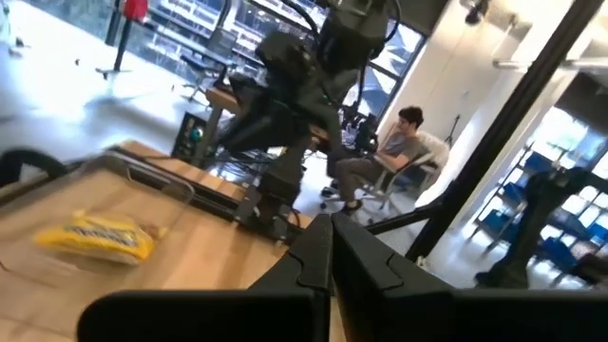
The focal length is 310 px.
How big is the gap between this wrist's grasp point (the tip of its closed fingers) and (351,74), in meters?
0.316

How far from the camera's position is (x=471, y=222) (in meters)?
4.359

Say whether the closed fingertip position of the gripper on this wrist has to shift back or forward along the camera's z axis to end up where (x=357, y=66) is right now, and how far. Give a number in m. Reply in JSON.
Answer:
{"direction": "forward", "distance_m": 0.260}

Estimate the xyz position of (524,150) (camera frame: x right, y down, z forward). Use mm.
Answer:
(3095, -331, 4305)

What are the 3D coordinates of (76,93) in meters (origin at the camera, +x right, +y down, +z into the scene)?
(-2.267, -0.795, 3.010)

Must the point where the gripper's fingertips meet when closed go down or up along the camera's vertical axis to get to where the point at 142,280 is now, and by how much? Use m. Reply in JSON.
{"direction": "down", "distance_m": 0.137}

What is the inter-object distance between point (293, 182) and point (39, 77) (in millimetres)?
3574

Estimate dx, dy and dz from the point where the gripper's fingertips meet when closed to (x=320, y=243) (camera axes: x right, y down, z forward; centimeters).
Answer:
(-0.6, -0.1, -2.9)

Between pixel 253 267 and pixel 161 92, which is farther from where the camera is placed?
pixel 161 92

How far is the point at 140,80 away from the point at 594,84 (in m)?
6.195

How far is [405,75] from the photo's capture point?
432.6cm

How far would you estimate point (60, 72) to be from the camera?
3265 mm

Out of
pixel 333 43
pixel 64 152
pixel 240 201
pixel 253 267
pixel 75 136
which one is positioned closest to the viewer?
pixel 333 43

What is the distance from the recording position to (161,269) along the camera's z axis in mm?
482

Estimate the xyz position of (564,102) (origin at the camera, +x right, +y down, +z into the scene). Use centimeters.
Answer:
(358.6, -99.5, 421.2)

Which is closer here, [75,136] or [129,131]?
[75,136]

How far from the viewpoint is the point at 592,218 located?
395.2cm

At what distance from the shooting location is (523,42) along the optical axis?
3721 mm

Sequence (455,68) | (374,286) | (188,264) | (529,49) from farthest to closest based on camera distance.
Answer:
(455,68), (529,49), (188,264), (374,286)

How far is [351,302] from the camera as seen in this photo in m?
0.078

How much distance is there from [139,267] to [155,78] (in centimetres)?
461.4

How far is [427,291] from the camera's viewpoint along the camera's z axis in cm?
5.7

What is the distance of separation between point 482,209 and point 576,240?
1172 millimetres

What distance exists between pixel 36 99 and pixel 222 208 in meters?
2.889

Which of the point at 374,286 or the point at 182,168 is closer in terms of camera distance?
the point at 374,286

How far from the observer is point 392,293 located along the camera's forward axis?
0.056m

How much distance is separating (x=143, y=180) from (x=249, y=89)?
429 mm
